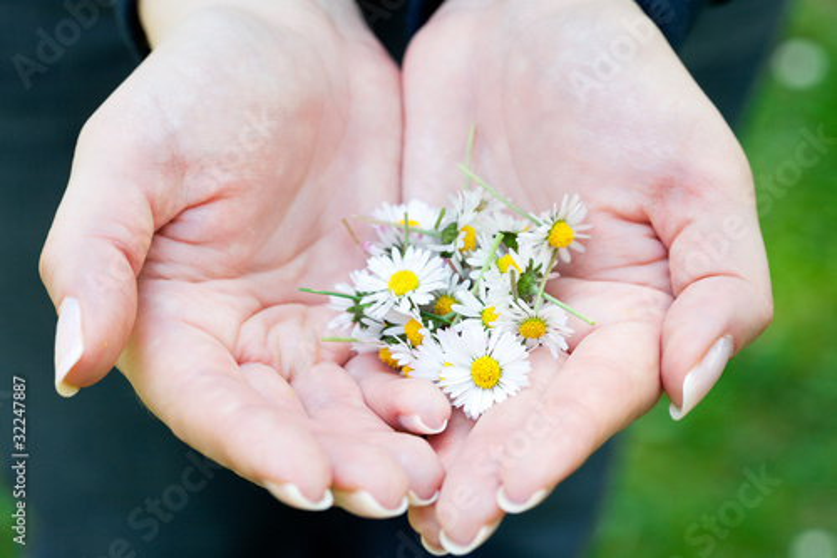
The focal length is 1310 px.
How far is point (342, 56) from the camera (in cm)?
36.1
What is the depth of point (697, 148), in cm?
30.5
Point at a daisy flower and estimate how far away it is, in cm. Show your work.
Location: (482, 369)
Endpoints: (454, 404), (513, 335)
Apparent size = √((513 − 454)² + (404 − 335)²) = 91 px
True size ≈ 2.1 cm
Depth = focal length × true size ÷ apparent size = 1310 × 2.1 ÷ 91 = 30.2 cm
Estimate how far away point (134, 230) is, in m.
0.279
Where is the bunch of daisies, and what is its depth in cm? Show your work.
Location: (462, 292)
Endpoints: (328, 339), (583, 248)
Apparent size = √((583 − 328)² + (339 − 248)²) = 271 px
True size ≈ 6.5 cm
Depth = focal length × true size ÷ apparent size = 1310 × 6.5 ÷ 271 = 31.4 cm
